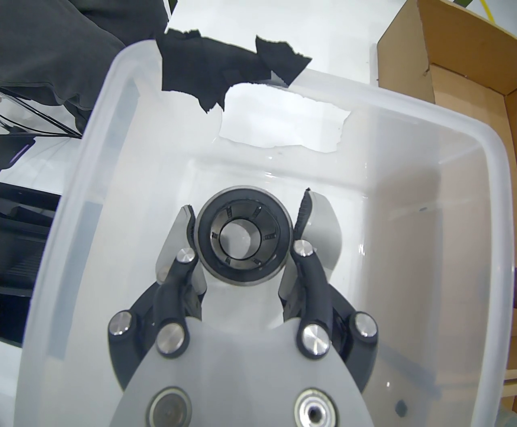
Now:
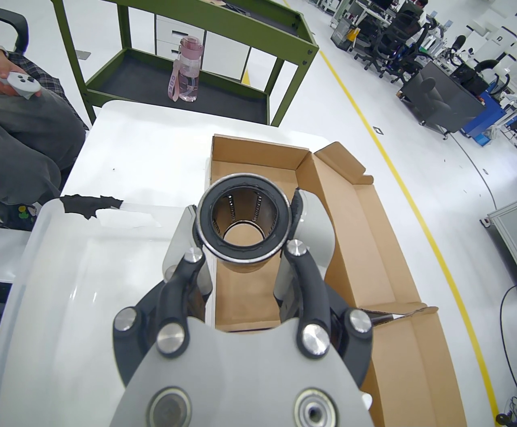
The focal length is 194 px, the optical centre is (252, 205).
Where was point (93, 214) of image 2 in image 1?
[219, 99]
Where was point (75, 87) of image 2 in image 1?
out of view
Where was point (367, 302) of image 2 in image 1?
out of view
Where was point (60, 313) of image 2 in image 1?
[149, 272]
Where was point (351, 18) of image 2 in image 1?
out of view
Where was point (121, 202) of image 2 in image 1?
[305, 63]
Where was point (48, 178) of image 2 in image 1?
hidden
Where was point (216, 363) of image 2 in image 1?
on the gripper
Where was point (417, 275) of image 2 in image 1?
out of view
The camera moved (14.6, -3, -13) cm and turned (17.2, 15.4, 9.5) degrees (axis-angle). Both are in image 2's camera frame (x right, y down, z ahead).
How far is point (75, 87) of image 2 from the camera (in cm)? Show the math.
Match in image 1: out of view, so can't triangulate
Estimated depth ≈ 118.5 cm
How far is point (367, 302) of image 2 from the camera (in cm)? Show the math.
Match in image 1: out of view, so can't triangulate
Estimated depth ≈ 29.9 cm
